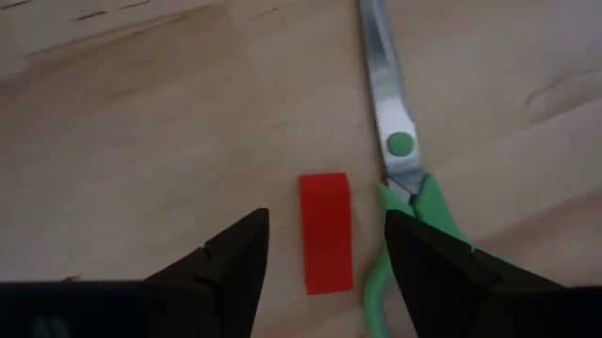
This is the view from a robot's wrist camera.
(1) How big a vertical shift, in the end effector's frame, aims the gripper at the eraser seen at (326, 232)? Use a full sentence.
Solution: Viewed through the wrist-mounted camera, the eraser seen at (326, 232) is displaced vertically from the gripper's boresight by 1.2 cm down.
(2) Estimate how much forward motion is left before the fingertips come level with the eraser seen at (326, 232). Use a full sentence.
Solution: The forward distance from the fingertips along the approach axis to the eraser seen at (326, 232) is 1.4 cm.
